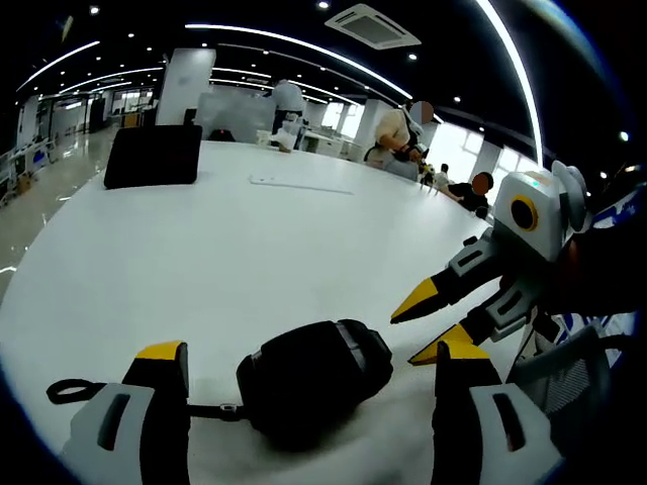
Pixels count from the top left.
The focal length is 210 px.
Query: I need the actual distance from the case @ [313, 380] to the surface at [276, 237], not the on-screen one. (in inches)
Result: Looks like 10.3 in.
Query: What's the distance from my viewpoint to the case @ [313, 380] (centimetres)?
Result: Looks like 6.7 cm.
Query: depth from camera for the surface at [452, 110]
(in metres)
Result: I'd estimate 3.583 m.
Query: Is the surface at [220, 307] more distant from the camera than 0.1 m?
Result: Yes
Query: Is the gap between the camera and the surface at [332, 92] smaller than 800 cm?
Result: Yes
